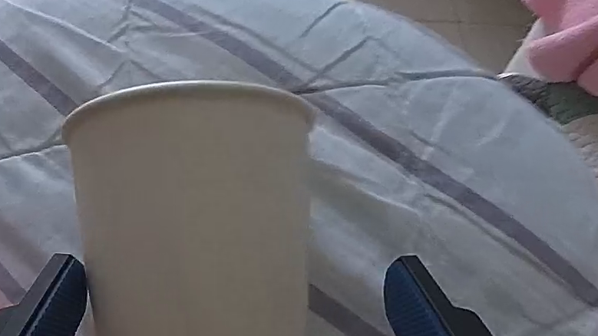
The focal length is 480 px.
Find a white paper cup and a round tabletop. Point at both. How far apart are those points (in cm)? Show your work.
White paper cup: at (196, 268), depth ≈ 10.1 cm
Round tabletop: at (434, 153), depth ≈ 16.1 cm
Difference across the image ≈ 8.4 cm
Depth difference = 16.1 - 10.1 = 6.0 cm
Straight-line distance = sqrt(difference across the image^2 + depth difference^2) = sqrt(8.4^2 + 6.0^2) = 10.3 cm
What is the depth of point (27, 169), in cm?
17.5
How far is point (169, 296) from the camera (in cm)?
10.0
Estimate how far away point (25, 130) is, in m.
0.182
